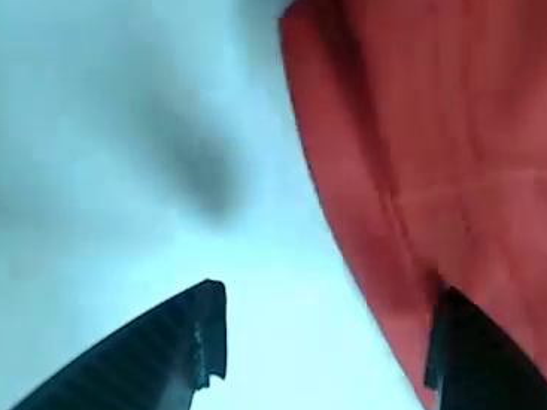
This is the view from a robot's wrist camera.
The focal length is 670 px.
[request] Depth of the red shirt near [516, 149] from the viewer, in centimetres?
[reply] 12.3cm.
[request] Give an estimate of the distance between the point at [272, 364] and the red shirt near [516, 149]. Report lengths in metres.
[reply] 0.068m.
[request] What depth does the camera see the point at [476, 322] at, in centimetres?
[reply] 11.9cm.
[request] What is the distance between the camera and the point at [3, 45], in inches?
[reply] 4.7in.
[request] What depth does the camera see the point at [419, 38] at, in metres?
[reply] 0.115m.
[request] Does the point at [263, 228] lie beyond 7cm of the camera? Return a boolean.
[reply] True
